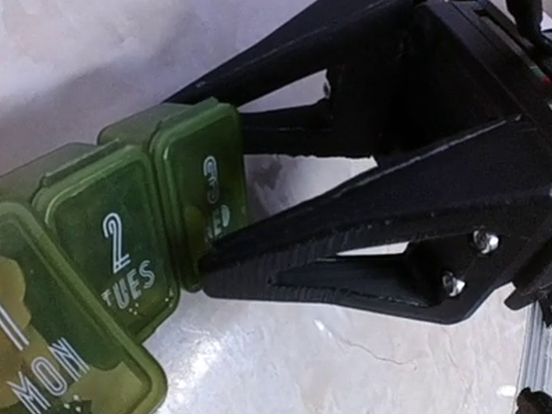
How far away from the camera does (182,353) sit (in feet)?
0.422

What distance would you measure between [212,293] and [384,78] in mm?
87

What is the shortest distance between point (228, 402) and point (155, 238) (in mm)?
64

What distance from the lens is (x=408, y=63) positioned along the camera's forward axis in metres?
0.140

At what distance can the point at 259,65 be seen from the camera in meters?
0.129

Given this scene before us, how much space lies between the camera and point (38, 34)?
0.113m

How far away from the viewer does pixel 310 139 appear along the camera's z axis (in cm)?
16.0

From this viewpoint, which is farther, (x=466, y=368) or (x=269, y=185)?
(x=466, y=368)

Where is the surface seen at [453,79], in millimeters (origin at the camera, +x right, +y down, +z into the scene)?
(46, -33, 120)

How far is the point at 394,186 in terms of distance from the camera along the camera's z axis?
0.091 meters

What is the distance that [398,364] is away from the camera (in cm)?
21.0

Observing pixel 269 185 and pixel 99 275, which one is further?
pixel 269 185

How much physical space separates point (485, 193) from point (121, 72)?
0.334 ft

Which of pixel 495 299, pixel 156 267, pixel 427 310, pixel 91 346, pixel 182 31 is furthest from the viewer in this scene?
pixel 495 299

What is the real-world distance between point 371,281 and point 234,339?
50mm

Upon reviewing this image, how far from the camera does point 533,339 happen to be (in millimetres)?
397

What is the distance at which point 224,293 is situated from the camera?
0.343 feet

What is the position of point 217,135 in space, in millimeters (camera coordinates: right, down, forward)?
(-13, -16, 108)

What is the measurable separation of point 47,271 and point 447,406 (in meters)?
0.235

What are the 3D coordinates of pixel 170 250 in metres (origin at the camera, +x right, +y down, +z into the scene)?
(-0.022, 0.009, 0.102)

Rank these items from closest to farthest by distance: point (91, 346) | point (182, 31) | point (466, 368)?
point (91, 346), point (182, 31), point (466, 368)

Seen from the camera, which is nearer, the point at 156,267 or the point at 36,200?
the point at 36,200

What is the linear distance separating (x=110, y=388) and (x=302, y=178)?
13.0 cm
